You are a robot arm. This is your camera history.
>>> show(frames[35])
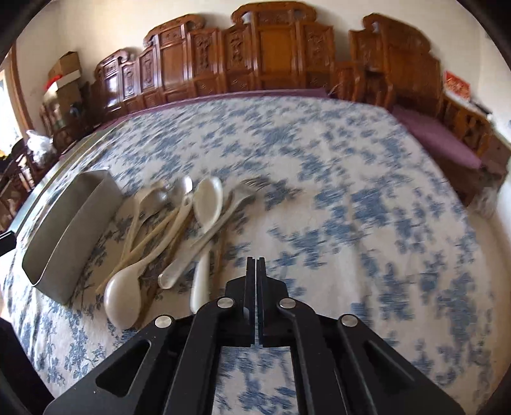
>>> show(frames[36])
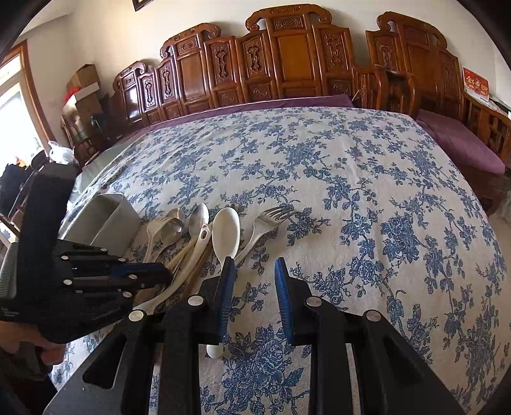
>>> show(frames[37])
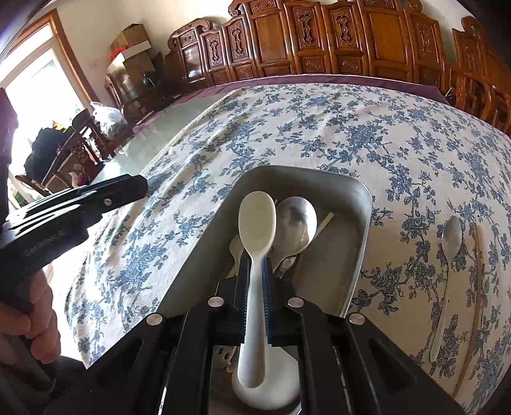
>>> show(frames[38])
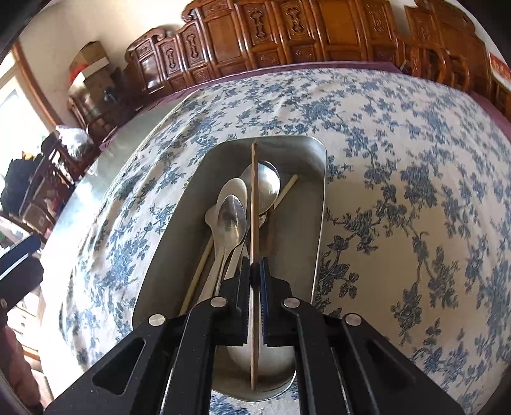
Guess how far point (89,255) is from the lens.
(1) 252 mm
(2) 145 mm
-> 1
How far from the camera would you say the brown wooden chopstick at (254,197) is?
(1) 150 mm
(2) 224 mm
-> 1
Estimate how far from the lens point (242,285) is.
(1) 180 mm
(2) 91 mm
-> 2
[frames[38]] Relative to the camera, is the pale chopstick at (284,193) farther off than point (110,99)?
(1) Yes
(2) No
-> 2
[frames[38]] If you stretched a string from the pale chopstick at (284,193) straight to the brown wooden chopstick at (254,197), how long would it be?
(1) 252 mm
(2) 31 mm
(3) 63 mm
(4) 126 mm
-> 3
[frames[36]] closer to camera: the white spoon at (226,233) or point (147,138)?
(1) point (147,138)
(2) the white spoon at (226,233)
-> 2
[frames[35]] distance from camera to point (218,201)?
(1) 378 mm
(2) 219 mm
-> 2
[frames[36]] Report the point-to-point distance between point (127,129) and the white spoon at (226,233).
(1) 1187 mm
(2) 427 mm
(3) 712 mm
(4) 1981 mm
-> 4
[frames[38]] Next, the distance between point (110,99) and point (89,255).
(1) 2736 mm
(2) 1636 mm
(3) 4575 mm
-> 2
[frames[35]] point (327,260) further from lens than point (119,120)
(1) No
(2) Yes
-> 1
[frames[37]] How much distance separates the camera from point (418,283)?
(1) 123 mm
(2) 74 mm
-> 1
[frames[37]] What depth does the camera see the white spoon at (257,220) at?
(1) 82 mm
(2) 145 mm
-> 2
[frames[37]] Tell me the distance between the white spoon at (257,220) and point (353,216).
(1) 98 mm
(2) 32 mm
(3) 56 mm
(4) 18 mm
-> 1
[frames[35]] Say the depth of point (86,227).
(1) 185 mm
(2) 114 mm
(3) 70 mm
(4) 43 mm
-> 1
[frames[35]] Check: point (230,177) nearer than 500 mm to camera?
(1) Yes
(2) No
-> 1
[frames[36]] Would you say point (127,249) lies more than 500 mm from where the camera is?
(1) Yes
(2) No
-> 2
